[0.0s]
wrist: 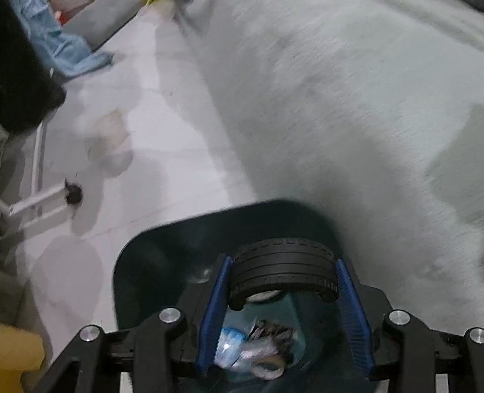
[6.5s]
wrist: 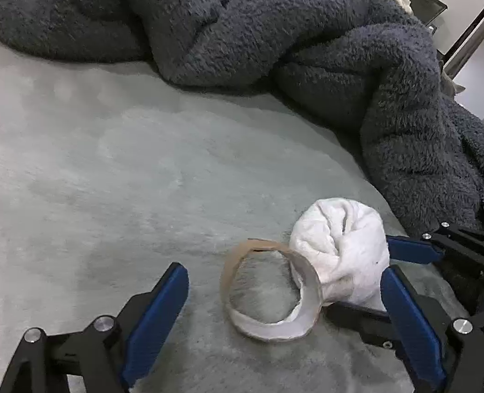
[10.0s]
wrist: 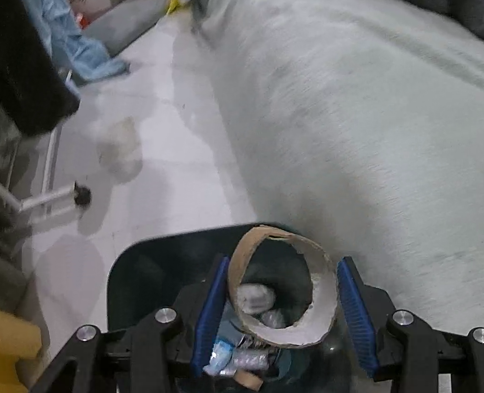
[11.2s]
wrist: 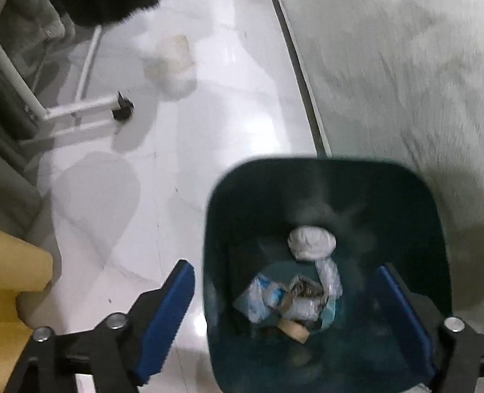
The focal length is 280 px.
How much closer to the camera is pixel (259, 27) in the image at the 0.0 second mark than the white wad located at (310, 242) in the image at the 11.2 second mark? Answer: 16.0 cm.
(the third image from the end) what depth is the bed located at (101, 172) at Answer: About 15.6 cm.
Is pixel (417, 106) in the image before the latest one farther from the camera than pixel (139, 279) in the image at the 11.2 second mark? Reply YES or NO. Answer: NO.
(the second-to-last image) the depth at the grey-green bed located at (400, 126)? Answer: About 16.6 cm.
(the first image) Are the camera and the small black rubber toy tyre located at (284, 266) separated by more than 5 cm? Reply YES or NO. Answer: YES.
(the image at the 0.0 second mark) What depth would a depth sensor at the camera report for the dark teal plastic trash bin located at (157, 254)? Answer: About 29.4 cm.
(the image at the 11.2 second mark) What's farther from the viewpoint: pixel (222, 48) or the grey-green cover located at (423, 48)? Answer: Pixel (222, 48).
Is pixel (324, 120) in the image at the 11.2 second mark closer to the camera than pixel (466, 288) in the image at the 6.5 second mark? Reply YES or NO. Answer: NO.
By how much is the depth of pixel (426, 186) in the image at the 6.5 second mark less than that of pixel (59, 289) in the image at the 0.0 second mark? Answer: 27.6 cm.
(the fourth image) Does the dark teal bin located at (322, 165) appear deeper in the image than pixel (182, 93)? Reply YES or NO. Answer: NO.
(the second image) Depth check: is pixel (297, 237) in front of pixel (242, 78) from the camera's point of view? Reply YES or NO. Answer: YES.
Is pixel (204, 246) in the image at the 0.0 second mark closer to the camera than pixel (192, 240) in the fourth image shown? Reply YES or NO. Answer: YES.
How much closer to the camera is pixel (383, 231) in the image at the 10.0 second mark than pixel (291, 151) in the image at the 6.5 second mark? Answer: 7.8 cm.
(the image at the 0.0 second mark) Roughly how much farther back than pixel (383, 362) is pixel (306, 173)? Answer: About 19.8 cm.
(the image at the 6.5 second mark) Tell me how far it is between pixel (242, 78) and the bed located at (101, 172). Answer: About 16.0 cm.
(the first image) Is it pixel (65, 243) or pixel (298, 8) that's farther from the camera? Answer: Pixel (65, 243).
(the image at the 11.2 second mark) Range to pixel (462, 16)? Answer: About 16.3 cm.
